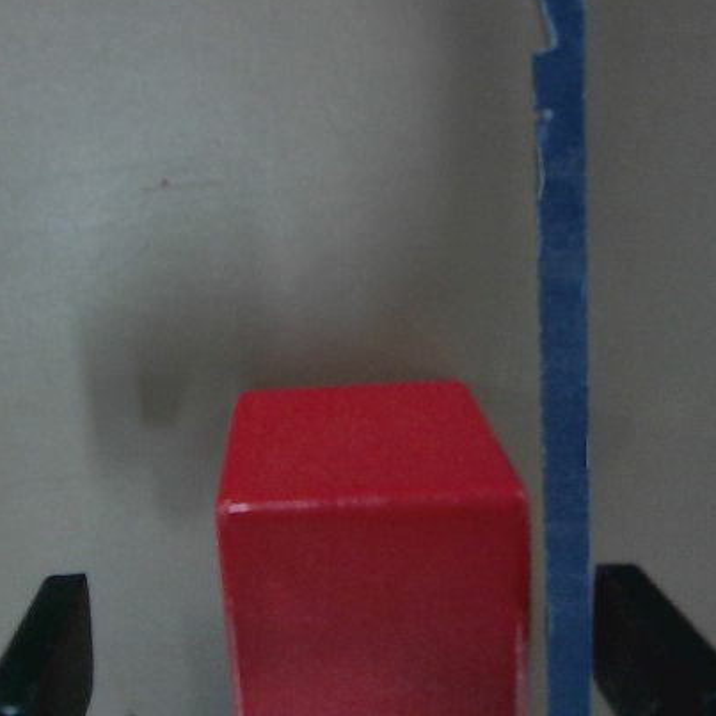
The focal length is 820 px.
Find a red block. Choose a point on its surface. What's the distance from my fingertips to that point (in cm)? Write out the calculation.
Where the fingertips would meet: pixel (335, 588), depth ~ 16.0 cm
Red block: pixel (373, 565), depth ~ 12.9 cm
Ahead = object depth - fingertip depth = 12.9 - 16.0 = -3.1 cm
Right of the fingertips ~ 0.4 cm
Down from the fingertips ~ -1.5 cm
Straight-line distance = sqrt(ahead**2 + right**2 + down**2) = sqrt((-3.1)**2 + 0.4**2 + (-1.5)**2) = 3.5 cm
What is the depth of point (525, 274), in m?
0.169
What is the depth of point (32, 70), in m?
0.162
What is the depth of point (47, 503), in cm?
18.5
